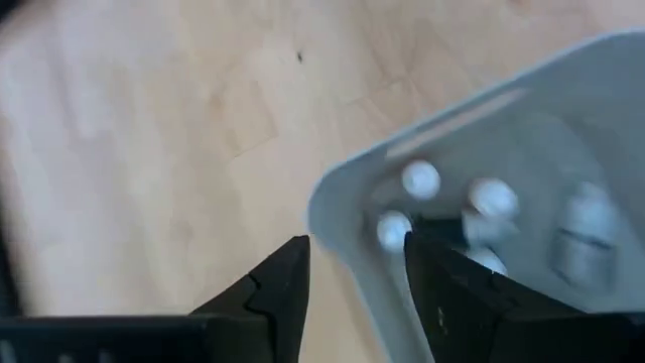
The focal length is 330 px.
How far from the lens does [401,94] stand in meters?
0.192

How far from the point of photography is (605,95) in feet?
0.520

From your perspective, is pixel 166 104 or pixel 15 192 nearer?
pixel 166 104

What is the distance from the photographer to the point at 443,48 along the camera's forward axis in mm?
184

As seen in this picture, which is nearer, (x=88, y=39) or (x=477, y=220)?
(x=477, y=220)

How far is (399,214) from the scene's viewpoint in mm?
181

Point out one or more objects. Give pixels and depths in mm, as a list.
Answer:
- wall [338,237]: 197 mm

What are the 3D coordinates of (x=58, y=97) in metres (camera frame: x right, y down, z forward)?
(-0.235, -0.077, 0.285)

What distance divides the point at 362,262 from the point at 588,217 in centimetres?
11.6

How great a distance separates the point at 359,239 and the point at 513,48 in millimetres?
134

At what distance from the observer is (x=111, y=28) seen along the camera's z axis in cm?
26.5

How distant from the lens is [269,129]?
220mm

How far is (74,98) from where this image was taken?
0.279 meters

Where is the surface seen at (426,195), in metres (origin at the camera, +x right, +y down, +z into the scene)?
(0.054, 0.005, 0.172)

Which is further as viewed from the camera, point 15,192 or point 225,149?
point 15,192

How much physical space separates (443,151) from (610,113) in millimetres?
79

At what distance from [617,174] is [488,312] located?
150mm

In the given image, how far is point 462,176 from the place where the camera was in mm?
179
